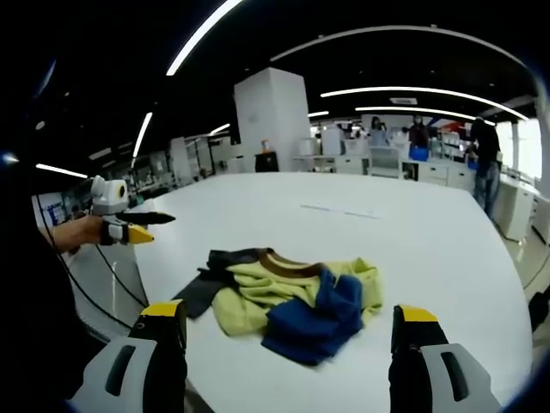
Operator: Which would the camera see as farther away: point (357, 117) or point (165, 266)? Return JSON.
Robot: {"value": "point (357, 117)"}
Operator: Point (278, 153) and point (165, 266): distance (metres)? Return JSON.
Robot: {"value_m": 2.79}
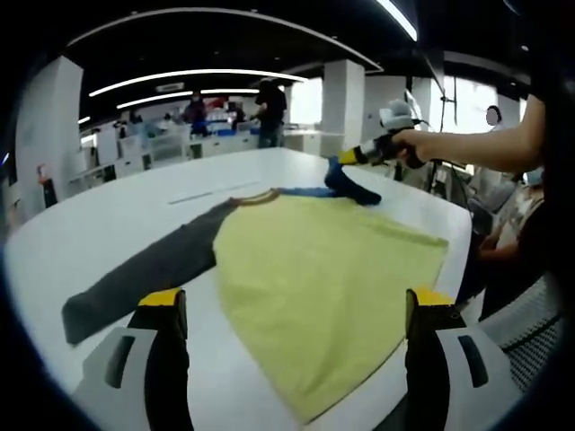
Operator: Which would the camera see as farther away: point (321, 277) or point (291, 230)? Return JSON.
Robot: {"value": "point (291, 230)"}
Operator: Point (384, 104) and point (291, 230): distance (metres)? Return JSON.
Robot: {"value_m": 5.21}
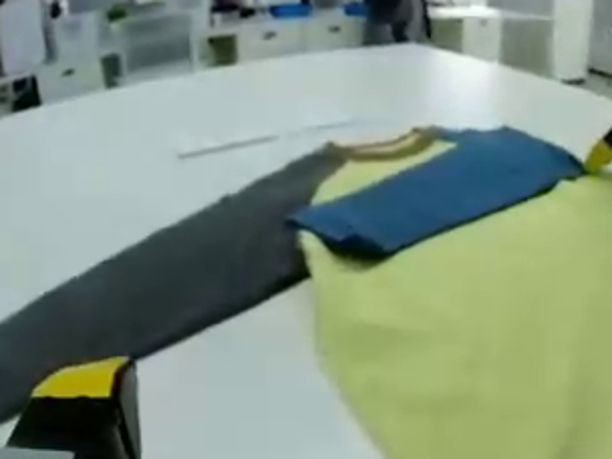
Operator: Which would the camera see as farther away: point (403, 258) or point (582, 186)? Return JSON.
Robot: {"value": "point (582, 186)"}
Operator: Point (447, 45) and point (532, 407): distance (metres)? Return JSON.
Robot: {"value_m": 3.04}
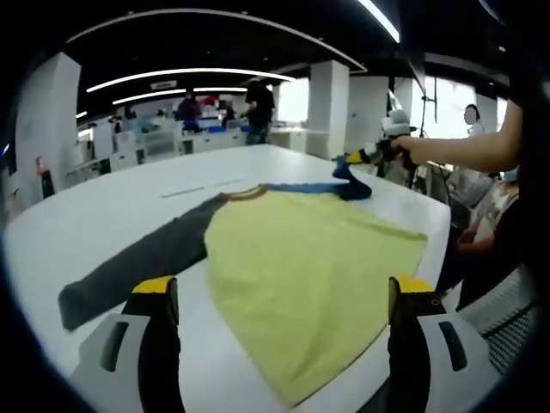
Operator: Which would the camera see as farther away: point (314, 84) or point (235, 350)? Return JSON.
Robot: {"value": "point (314, 84)"}
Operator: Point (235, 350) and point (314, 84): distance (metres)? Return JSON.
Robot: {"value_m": 5.16}
